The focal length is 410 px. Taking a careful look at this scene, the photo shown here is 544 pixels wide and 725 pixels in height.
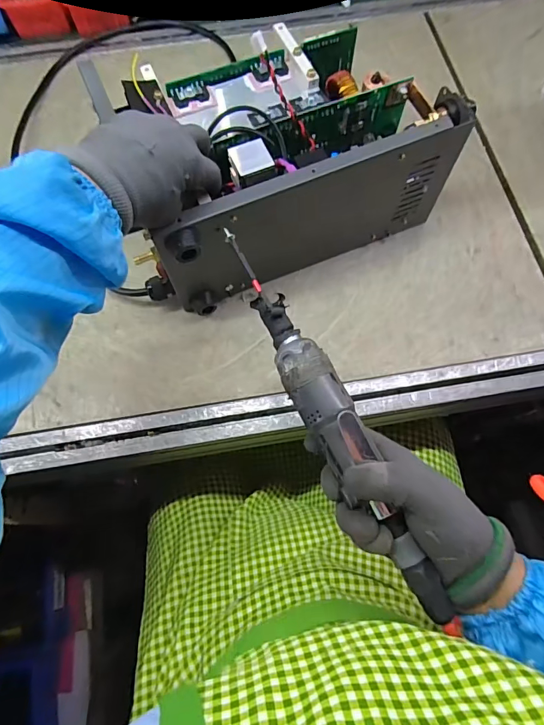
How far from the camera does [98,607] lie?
74.3 centimetres

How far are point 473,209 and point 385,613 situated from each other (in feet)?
1.588

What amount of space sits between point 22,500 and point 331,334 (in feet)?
1.530

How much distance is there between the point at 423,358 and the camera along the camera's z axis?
0.464 metres

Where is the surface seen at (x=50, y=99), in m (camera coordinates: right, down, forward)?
(-0.321, -0.383, 0.598)

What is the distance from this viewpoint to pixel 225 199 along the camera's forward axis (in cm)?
36.7

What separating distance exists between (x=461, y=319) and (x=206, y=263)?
301 mm

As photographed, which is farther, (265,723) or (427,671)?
(427,671)

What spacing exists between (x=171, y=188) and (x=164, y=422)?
240mm

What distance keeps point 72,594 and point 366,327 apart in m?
0.707

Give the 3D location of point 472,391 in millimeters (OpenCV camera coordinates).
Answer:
(218, 31, 448)

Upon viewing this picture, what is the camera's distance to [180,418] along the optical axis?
1.461 feet

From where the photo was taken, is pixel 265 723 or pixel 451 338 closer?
pixel 265 723

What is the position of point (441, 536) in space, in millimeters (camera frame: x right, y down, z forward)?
(109, 112, 264)

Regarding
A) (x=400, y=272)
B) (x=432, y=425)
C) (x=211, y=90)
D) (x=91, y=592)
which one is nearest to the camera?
(x=211, y=90)

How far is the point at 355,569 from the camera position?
432mm

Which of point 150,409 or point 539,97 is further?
point 539,97

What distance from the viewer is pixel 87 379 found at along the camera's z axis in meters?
0.463

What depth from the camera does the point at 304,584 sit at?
395mm

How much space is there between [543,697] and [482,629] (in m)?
0.077

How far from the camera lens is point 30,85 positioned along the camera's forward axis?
626 mm

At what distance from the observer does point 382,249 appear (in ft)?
1.688

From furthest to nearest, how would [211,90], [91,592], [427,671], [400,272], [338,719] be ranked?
[91,592] → [400,272] → [211,90] → [427,671] → [338,719]
